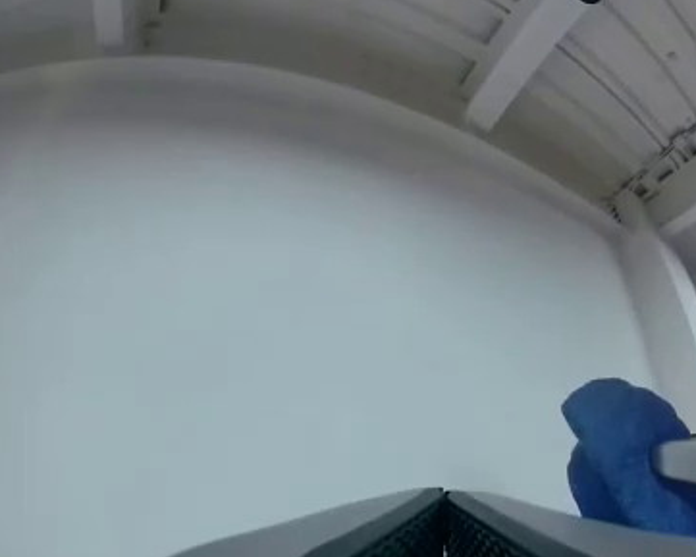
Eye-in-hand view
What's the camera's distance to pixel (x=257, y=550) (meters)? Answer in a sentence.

The depth of pixel (x=257, y=550) is 0.057 meters.

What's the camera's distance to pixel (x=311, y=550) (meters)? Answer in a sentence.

The depth of pixel (x=311, y=550) is 0.055 meters.

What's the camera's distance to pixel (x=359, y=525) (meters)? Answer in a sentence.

The depth of pixel (x=359, y=525) is 0.066 meters.

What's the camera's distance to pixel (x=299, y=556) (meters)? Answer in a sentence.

The depth of pixel (x=299, y=556) is 0.053 meters.

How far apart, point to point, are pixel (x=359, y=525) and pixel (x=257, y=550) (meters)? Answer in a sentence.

The vector from pixel (x=359, y=525) to pixel (x=257, y=550) has a length of 0.029 meters.

